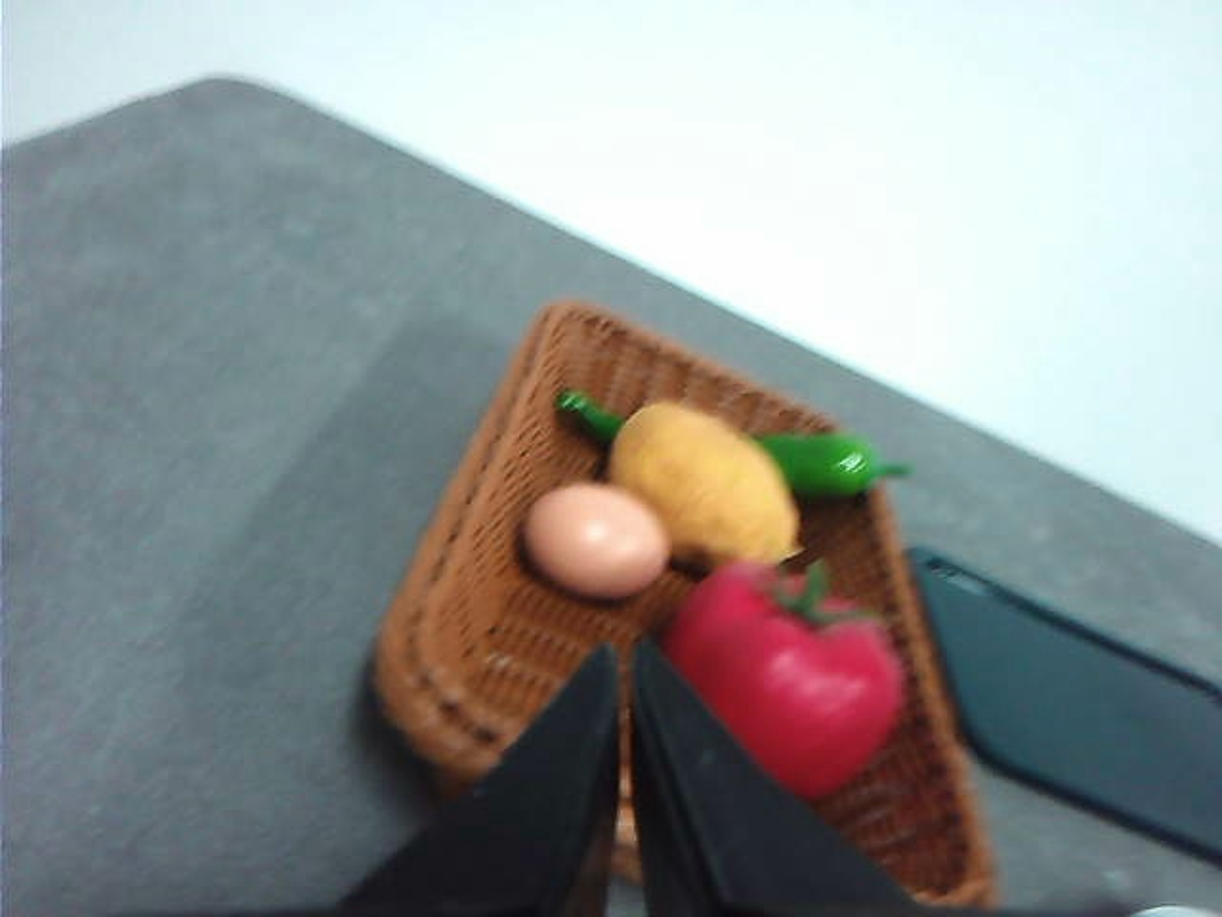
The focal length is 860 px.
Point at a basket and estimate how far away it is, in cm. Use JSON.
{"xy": [478, 633], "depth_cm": 30.0}
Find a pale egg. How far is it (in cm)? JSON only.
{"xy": [598, 539], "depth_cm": 32.8}
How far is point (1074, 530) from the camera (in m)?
0.708
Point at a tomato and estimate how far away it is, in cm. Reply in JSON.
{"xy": [785, 681], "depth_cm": 27.0}
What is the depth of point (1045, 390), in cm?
78.9
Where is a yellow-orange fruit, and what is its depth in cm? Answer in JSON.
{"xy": [703, 478], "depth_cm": 36.6}
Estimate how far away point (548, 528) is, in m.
0.326
